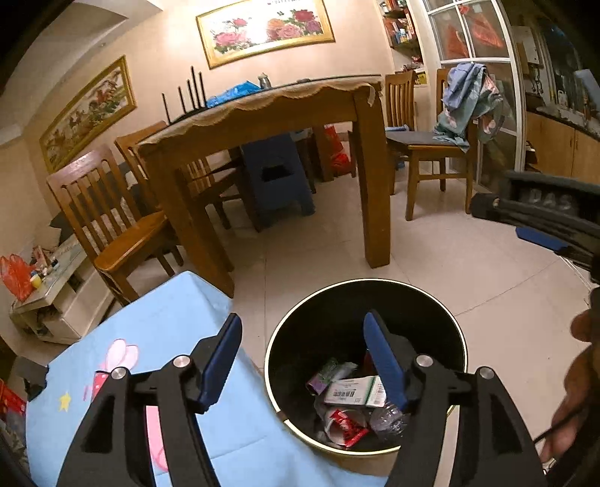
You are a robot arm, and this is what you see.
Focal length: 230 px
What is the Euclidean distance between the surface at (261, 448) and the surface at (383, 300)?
Somewhere around 27.3 centimeters.
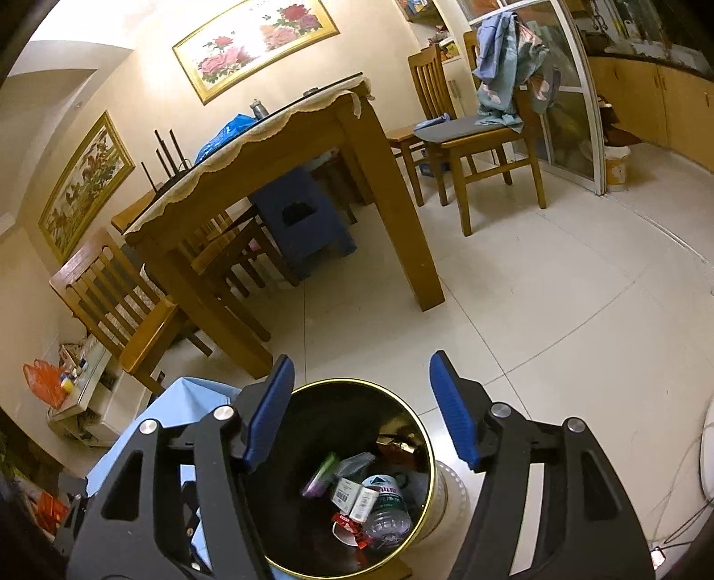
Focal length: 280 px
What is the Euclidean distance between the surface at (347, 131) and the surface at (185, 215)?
Somewhere around 50.1 centimeters.
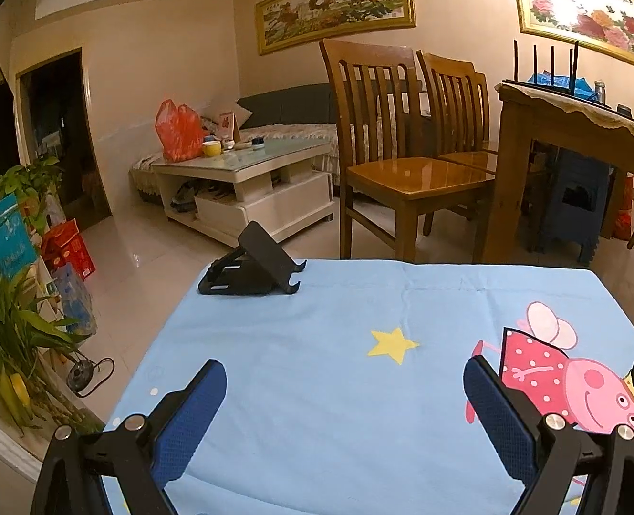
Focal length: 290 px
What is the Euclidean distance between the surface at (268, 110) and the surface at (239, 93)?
Somewhere around 87.3 centimeters.
